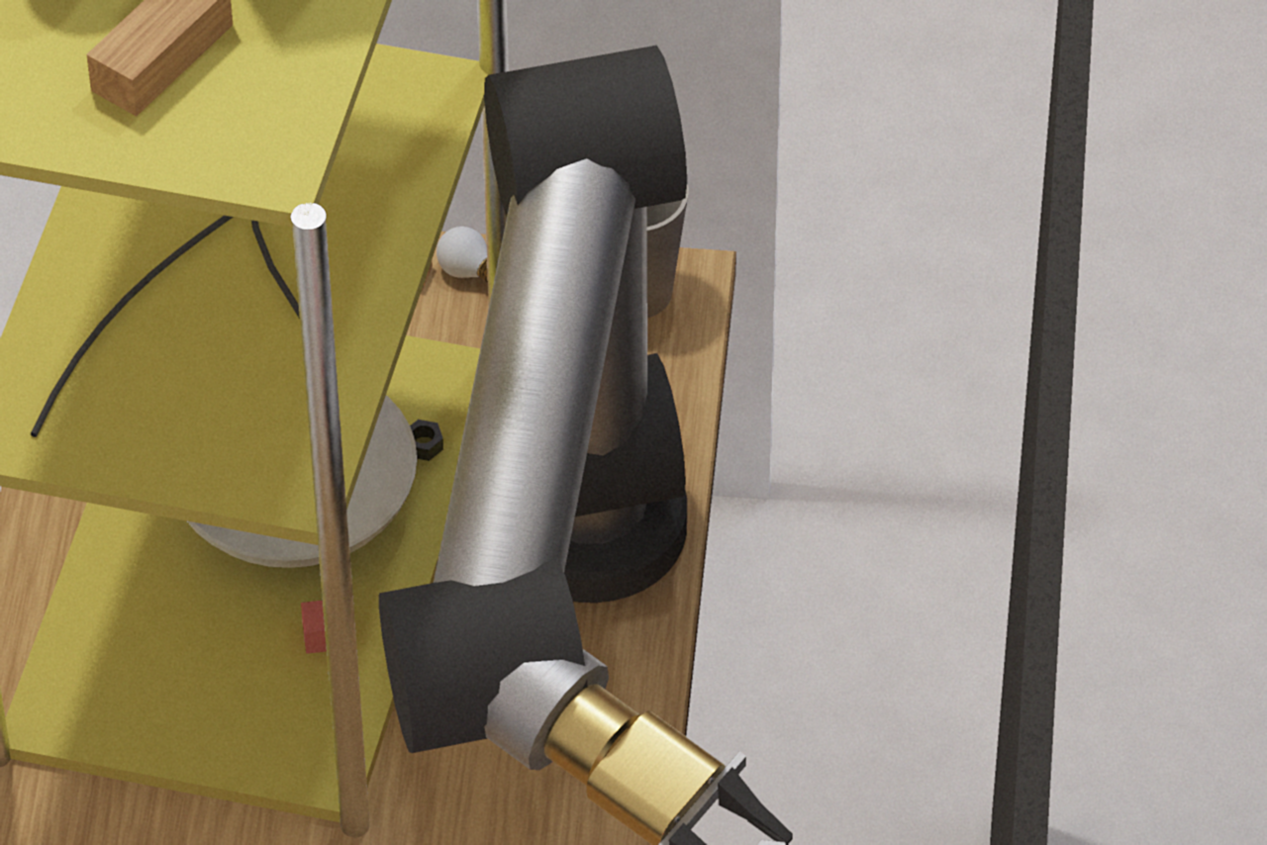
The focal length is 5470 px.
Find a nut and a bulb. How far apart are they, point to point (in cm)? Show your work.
Nut: at (429, 432), depth: about 396.8 cm
Bulb: at (462, 253), depth: about 405.7 cm
Offset in the image plane: about 13.4 cm
Depth offset = 405.7 - 396.8 = 8.9 cm
Total distance = sqrt(offset in the image plane^2 + depth offset^2) = sqrt(13.4^2 + 8.9^2) = 16.1 cm
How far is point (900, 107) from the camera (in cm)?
516.4
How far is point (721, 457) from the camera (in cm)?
482.9
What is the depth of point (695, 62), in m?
4.433
